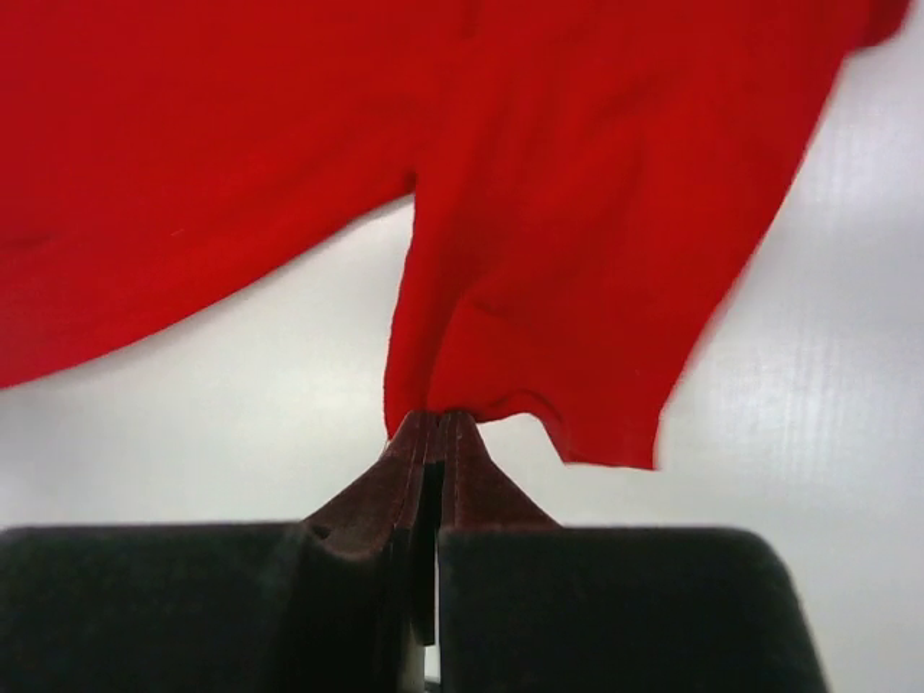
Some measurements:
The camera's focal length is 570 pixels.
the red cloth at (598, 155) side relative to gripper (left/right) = right
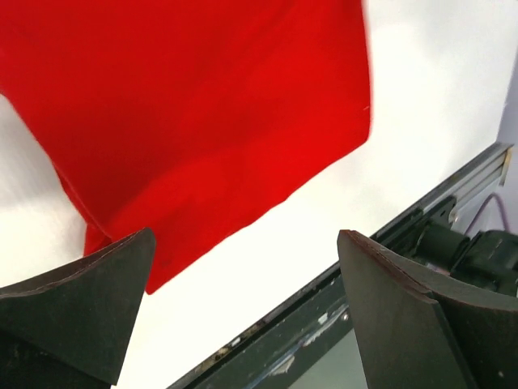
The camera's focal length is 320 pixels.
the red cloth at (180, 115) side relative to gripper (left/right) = left
